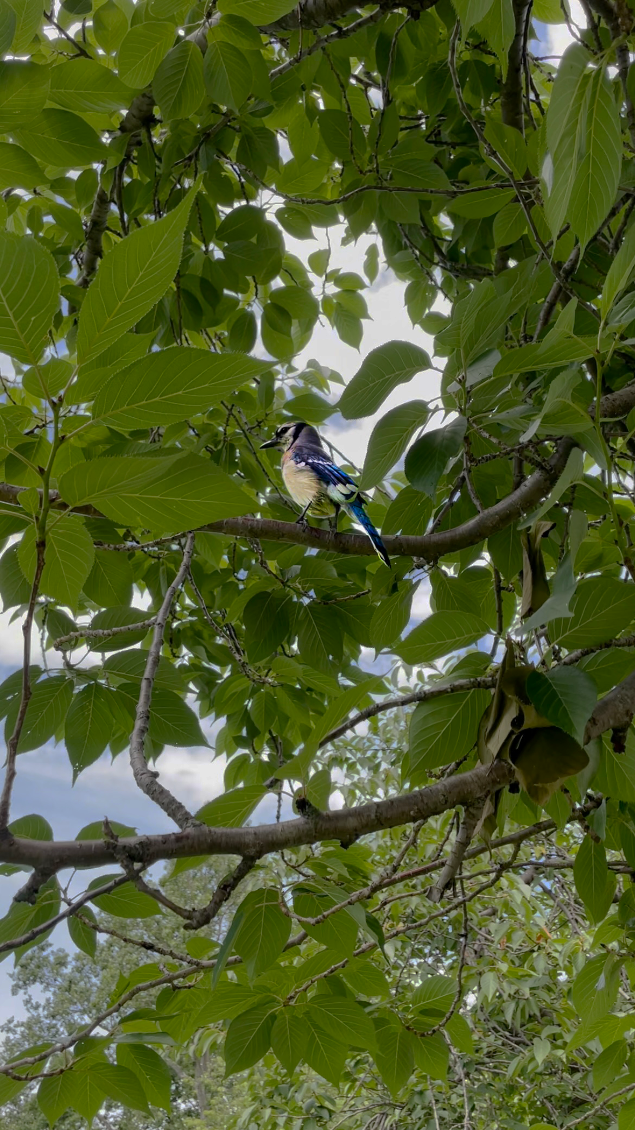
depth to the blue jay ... 54.8 inches
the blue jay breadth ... 2.9 inches
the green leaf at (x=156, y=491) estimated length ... 4.5 inches
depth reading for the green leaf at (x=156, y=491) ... 24.2 inches
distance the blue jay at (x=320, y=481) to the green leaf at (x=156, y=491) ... 31.0 inches
